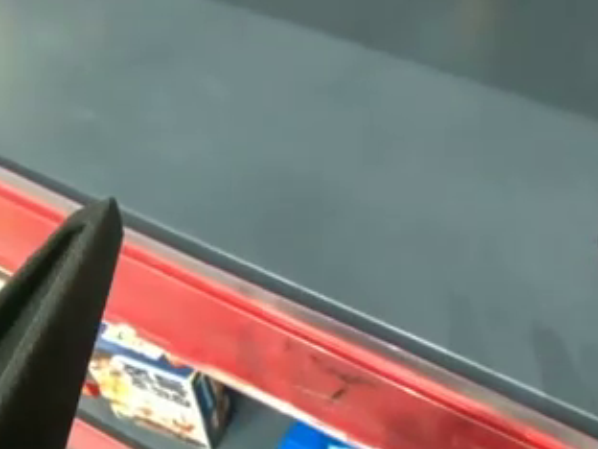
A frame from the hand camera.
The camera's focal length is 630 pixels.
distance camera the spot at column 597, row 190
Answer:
26.1 cm
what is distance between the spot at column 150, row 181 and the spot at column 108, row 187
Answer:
1.7 cm
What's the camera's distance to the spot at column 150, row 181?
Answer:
26.0 cm
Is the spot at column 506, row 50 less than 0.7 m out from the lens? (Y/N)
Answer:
Y
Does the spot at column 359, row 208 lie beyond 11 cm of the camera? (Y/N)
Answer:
Y
